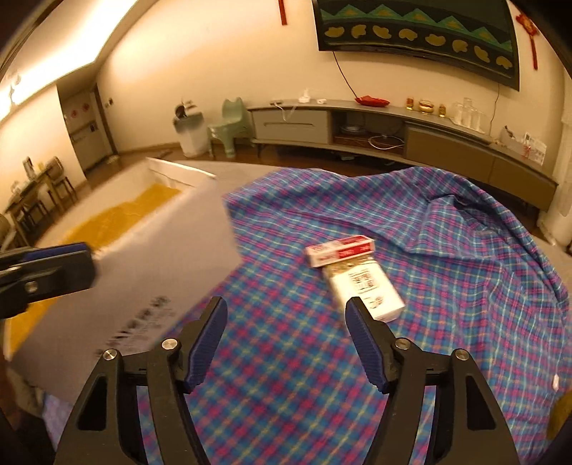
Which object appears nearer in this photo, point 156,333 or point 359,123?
point 156,333

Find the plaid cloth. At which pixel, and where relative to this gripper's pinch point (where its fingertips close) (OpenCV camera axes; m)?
(447,250), offset (0.190, -0.026, 0.081)

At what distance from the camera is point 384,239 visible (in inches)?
10.03

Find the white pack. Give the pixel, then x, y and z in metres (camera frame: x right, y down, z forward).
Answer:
(368, 286), at (0.076, 0.041, 0.191)

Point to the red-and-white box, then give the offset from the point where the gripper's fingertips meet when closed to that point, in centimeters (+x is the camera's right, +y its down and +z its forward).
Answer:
(340,250), offset (5.5, -2.8, 9.3)

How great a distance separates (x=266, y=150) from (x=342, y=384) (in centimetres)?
195.5

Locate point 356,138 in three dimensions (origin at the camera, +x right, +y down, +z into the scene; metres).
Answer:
(0.453, -0.660, 1.247)

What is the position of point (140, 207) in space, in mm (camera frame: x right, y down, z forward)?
(-251, -60, 315)

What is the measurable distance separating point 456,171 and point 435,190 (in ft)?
3.38

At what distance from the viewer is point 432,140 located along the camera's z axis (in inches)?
36.04

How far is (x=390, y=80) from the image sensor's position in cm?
106.4

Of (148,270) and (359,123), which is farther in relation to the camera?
(359,123)

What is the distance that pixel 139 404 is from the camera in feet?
0.45

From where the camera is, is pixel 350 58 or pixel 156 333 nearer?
pixel 156 333

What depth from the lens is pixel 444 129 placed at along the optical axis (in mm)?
862

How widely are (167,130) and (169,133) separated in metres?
0.07

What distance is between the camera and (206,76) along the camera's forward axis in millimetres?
1658

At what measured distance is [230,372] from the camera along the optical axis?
0.17m

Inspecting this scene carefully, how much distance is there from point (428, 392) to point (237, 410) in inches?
6.39

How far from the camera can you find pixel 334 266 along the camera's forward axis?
0.22 metres
